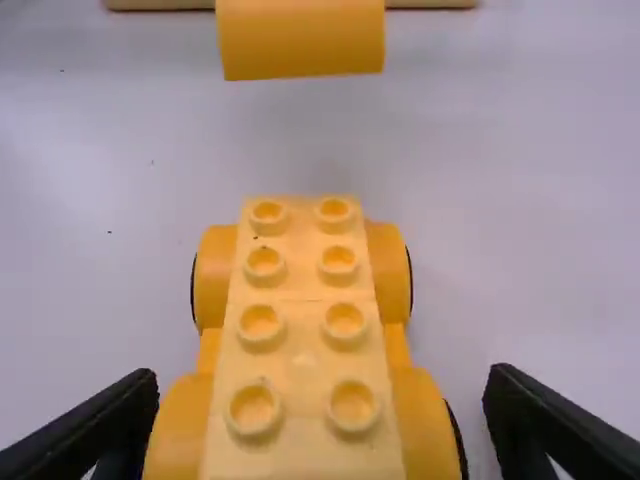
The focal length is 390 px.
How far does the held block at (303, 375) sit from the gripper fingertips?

About 28 mm straight-line.

